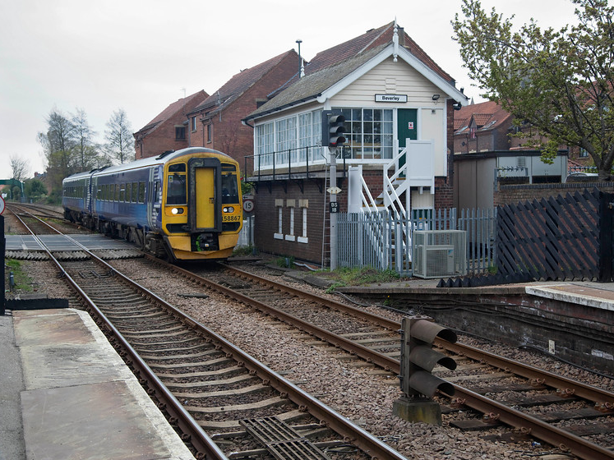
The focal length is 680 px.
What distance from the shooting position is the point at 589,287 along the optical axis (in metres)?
9.79

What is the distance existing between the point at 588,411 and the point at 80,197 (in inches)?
1355

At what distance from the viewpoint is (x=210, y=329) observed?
1040 centimetres

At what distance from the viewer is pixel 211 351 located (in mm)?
9260

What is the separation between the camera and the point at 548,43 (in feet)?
60.6

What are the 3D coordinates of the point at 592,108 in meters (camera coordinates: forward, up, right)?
(19.67, 3.52, 8.28)

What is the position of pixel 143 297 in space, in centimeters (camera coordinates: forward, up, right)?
(1415, -141, -341)

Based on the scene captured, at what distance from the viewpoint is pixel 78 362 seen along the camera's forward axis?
815 centimetres

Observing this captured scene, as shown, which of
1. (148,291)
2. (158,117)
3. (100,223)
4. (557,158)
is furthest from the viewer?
(158,117)

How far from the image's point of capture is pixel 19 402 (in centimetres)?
658

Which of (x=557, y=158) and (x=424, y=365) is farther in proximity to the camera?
(x=557, y=158)

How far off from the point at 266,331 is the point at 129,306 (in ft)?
12.3

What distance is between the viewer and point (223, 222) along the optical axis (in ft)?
62.3

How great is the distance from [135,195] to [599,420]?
1820 cm

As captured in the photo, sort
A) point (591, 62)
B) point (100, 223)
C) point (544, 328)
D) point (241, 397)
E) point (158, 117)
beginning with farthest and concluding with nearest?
point (158, 117) → point (100, 223) → point (591, 62) → point (544, 328) → point (241, 397)

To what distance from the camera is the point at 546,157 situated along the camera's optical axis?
18.8 meters

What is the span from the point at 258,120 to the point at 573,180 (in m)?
11.3

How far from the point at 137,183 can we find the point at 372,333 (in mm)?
13473

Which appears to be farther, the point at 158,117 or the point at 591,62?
the point at 158,117

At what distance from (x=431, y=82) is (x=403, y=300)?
29.9 ft

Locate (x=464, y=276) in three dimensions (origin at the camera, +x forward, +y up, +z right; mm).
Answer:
(14299, -979, 3328)

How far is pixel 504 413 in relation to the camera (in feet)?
20.9
